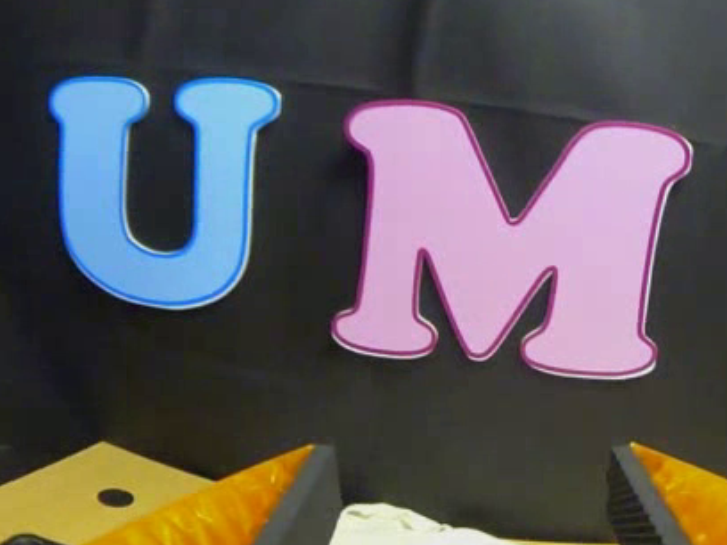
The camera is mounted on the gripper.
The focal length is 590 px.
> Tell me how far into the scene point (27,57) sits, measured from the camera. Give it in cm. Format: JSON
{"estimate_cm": 64}
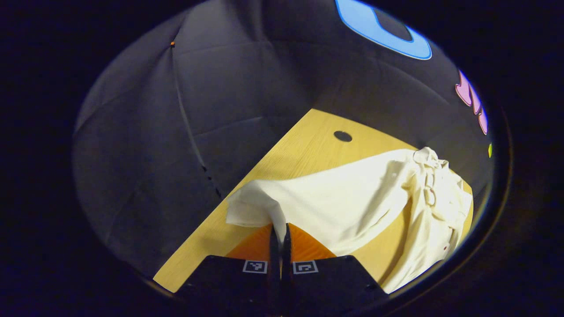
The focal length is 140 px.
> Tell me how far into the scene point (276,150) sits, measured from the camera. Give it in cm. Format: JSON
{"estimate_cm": 30}
